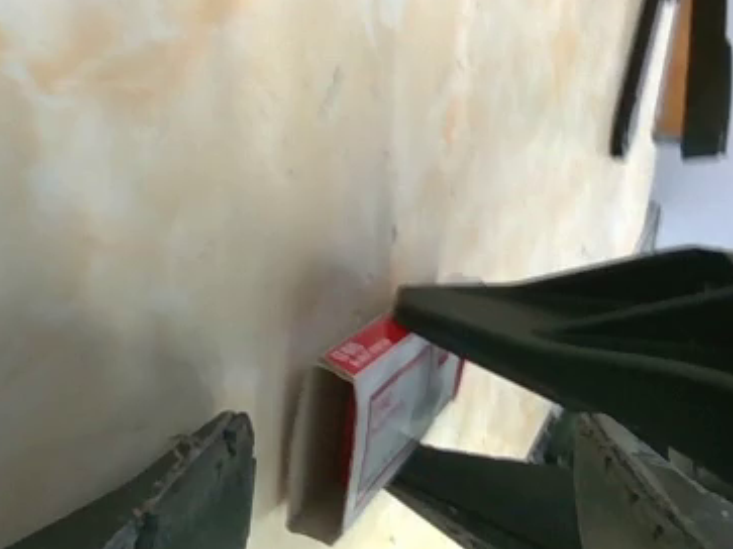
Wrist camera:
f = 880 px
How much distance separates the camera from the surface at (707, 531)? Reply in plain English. Measured from the camera, the surface at (707, 531) is 8.9 centimeters away.
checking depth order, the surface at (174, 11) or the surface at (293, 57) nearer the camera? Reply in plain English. Out of the surface at (174, 11) and the surface at (293, 57), closest to the camera is the surface at (174, 11).
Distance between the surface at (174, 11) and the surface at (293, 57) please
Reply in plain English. The 3D distance between the surface at (174, 11) and the surface at (293, 57) comes to 3.5 centimeters.
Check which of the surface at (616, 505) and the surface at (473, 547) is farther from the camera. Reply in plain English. In this photo, of the surface at (616, 505) and the surface at (473, 547), the more distant one is the surface at (473, 547).
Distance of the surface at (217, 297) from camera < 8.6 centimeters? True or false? False.
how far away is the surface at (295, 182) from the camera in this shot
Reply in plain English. The surface at (295, 182) appears at a camera distance of 16.5 centimeters.
